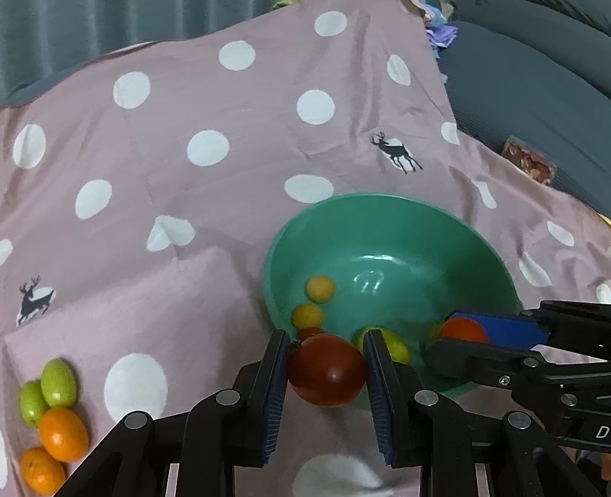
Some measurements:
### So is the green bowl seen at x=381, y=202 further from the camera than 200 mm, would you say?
Yes.

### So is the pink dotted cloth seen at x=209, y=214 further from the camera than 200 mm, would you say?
Yes.

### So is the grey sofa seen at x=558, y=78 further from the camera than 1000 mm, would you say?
No.

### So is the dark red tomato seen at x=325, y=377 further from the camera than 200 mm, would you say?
No.

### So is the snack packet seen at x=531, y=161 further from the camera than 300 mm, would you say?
Yes.

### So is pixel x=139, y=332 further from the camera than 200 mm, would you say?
Yes.

